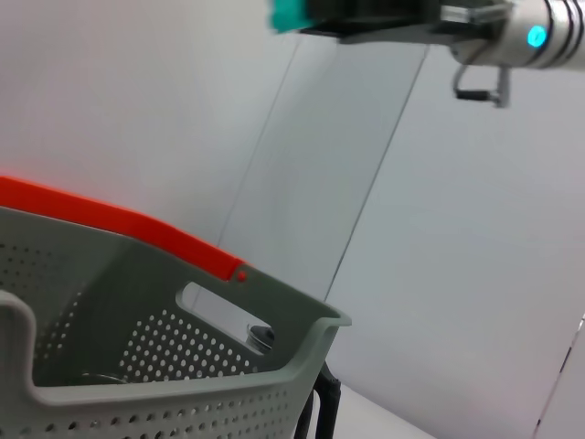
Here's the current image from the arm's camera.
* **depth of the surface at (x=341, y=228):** 943 mm
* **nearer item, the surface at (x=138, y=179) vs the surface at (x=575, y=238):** The surface at (x=138, y=179)
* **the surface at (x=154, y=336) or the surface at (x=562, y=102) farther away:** The surface at (x=562, y=102)
